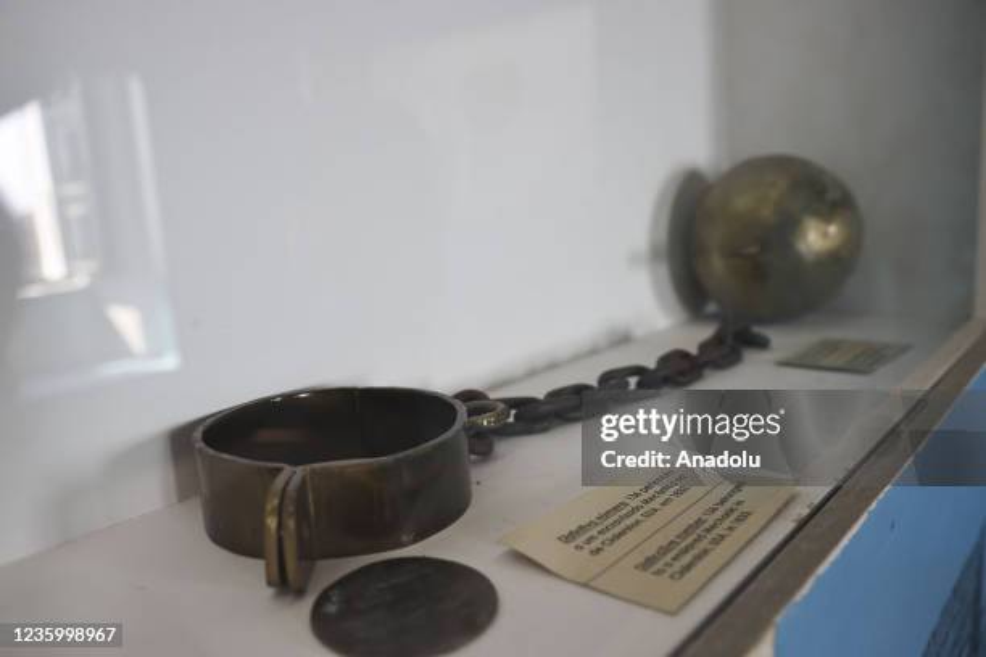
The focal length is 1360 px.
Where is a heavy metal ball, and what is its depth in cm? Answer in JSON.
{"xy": [775, 239], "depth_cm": 100.2}
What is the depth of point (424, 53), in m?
0.857
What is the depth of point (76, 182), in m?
0.708
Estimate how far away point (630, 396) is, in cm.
85.3
